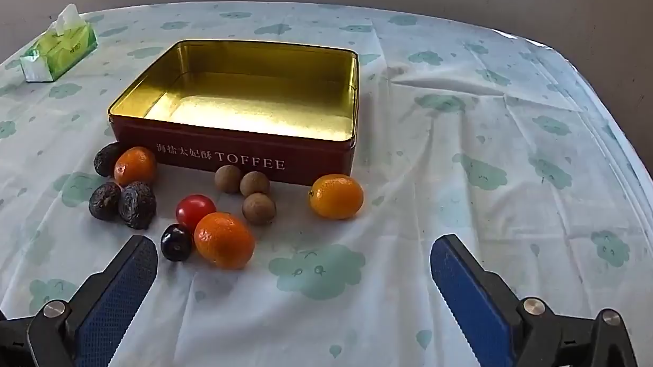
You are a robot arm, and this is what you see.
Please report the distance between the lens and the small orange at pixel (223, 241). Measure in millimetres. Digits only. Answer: 201
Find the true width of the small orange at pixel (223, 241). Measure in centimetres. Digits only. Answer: 4.2
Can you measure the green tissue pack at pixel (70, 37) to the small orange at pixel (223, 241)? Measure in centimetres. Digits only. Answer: 50.0
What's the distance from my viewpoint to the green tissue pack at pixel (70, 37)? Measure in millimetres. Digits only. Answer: 457
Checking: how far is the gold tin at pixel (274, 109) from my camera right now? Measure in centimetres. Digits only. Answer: 36.8
